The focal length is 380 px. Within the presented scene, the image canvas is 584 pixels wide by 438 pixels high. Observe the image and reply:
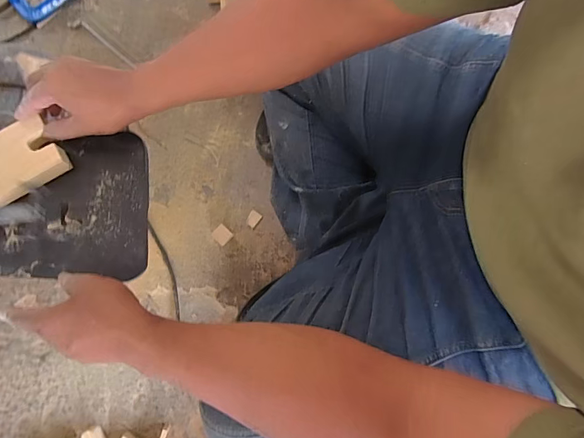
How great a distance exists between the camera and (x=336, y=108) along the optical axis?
519mm

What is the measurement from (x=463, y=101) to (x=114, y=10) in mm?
634

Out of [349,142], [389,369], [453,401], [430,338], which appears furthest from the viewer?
[349,142]

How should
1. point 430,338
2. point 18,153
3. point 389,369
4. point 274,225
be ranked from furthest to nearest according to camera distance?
point 274,225
point 18,153
point 430,338
point 389,369

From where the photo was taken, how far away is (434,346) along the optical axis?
37.0 cm

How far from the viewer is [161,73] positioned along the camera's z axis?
0.380 m

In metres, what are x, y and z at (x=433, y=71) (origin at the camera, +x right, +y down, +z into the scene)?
(0.167, -0.176, 0.476)

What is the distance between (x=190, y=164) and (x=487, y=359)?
1.656 ft

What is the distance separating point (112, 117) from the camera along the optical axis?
1.351 feet

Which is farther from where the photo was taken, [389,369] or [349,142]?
[349,142]

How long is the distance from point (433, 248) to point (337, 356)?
161 mm

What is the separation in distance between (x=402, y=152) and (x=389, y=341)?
0.223 meters

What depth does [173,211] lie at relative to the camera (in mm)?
635

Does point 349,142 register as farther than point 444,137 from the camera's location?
Yes

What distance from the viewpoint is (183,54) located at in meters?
0.361

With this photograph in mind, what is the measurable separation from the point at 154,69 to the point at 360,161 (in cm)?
31.3

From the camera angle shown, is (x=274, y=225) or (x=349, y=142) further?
(x=274, y=225)

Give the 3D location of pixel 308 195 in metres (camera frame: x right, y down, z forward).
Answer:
(0.023, -0.035, 0.565)

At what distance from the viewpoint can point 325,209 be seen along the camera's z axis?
57.0cm

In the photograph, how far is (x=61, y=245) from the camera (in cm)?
43.6

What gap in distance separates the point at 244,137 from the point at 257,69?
30.6cm

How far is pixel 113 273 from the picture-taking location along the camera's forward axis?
1.427 ft

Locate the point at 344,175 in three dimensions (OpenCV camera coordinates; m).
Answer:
(0.075, -0.063, 0.566)
